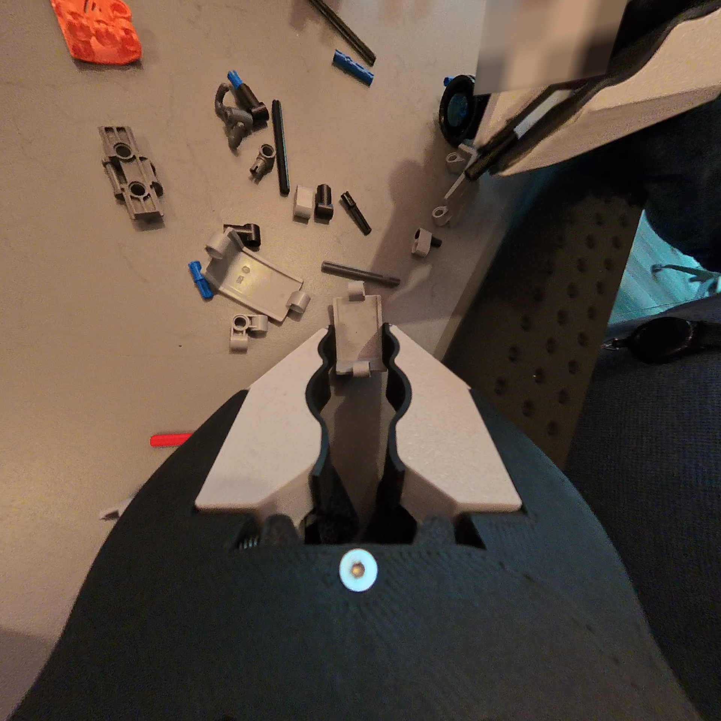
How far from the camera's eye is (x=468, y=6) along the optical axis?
0.697ft

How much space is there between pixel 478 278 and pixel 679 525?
160 mm

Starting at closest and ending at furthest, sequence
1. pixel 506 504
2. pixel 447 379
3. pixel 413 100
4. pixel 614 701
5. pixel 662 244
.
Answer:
pixel 614 701 < pixel 506 504 < pixel 447 379 < pixel 413 100 < pixel 662 244

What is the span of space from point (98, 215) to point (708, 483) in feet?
0.977

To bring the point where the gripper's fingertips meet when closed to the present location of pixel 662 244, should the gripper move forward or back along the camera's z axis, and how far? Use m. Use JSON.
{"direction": "forward", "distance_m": 2.208}

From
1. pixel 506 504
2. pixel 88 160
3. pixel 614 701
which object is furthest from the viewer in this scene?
pixel 88 160

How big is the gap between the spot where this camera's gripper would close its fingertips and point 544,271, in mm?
123

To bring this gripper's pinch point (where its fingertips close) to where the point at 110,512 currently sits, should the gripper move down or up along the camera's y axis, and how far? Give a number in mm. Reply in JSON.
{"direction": "down", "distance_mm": 72}

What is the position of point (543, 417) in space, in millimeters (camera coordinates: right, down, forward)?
(106, 33, 175)

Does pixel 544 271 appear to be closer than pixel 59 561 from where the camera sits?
No

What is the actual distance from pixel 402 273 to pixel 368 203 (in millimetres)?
43

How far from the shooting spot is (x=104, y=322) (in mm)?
120

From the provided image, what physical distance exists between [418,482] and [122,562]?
58 mm

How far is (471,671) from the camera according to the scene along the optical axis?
0.130ft

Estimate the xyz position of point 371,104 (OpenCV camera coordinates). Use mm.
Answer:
(6, -149, 176)

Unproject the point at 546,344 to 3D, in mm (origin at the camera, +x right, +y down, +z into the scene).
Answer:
(111, -10, 181)

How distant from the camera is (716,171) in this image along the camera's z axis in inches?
8.41

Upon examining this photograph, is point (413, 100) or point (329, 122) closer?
point (329, 122)

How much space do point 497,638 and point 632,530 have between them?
0.175 m

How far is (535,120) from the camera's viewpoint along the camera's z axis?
0.090 metres

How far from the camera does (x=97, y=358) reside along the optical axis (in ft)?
0.388

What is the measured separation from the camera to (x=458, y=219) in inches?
7.48

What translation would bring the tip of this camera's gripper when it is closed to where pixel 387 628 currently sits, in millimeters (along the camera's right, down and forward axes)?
(4, 54, -109)

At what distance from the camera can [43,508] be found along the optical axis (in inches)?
4.28

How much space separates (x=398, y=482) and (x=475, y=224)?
0.185 m

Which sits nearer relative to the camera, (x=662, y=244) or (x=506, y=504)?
(x=506, y=504)

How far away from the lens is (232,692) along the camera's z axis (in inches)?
1.50
